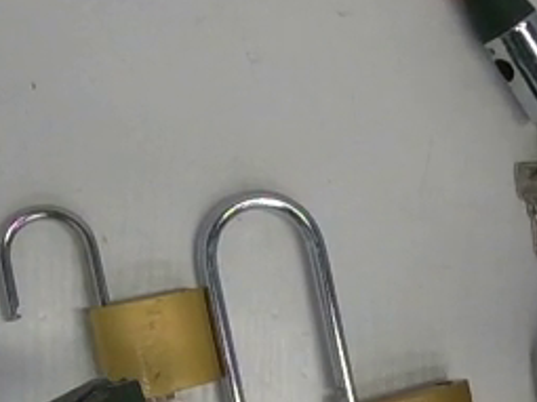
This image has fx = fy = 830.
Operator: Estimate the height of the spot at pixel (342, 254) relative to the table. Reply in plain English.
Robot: Its height is 0.0cm.
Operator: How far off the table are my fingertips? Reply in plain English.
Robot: The tips are 13.9cm up.
